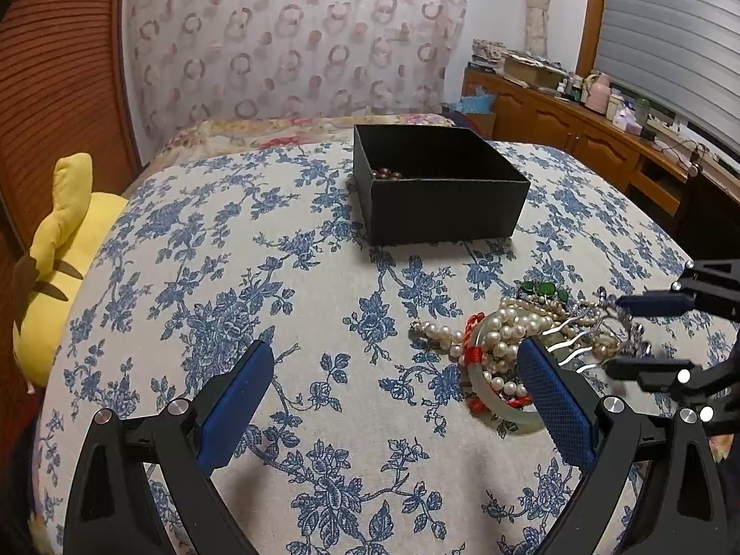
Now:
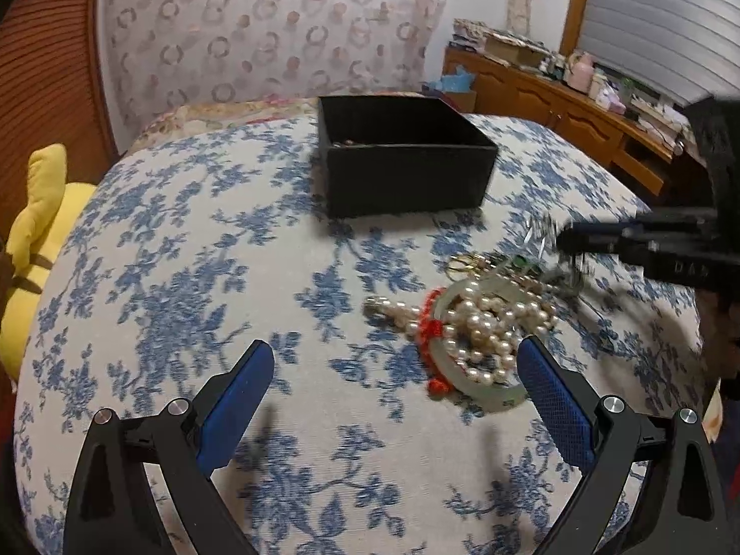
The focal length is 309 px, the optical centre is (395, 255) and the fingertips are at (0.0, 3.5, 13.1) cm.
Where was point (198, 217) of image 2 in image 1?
[239, 239]
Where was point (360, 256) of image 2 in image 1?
[402, 283]
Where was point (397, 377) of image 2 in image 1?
[440, 396]
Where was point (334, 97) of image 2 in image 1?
[367, 124]
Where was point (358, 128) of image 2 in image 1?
[394, 158]
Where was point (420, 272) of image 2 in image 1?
[458, 299]
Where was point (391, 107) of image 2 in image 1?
[426, 138]
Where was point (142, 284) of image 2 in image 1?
[185, 302]
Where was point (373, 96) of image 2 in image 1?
[404, 124]
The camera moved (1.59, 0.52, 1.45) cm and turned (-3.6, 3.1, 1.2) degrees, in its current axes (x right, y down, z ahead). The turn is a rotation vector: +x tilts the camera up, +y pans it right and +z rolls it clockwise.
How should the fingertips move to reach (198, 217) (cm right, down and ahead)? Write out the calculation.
Same point in image 1: (239, 239)
Lens distortion: too large to triangulate
Depth by eye ≈ 20.6 cm
Right of the camera ≈ -15.6 cm
Down from the camera ≈ -2.9 cm
Offset = (right, down, depth) - fingertips = (-15.6, -2.9, 20.6) - (0.0, 3.5, 13.1) = (-15.6, -6.4, 7.5) cm
Is that point where the fingertips would close? no
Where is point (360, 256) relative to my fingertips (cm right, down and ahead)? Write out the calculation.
Same point in image 1: (402, 283)
Lens distortion: small
Without the rotation = (402, 283) rotated by (3.6, -3.1, -1.2) degrees = (386, 264)
Disparity in x = 386 - 360 = 26 px
Pixels from centre = 386 - 395 = -9 px
Depth = (focal length · move right - pixels from centre · move ahead) / disparity = (309 · 1.59 - (-9) · 1.45) / 26 = (491.31 - (-13.05)) / 26 = 504.36 / 26 = 19.4 cm
Right of the camera = (x - centre x) · depth / focal length = (360 - 395) · 19.4 / 309 = -2.2 cm
Down from the camera = (y - centre y) · depth / focal length = (256 - 255) · 19.4 / 309 = 0.1 cm
Offset = (right, down, depth) - fingertips = (-2.2, 0.1, 19.4) - (0.0, 3.5, 13.1) = (-2.2, -3.4, 6.3) cm
Is that point where the fingertips would close? no
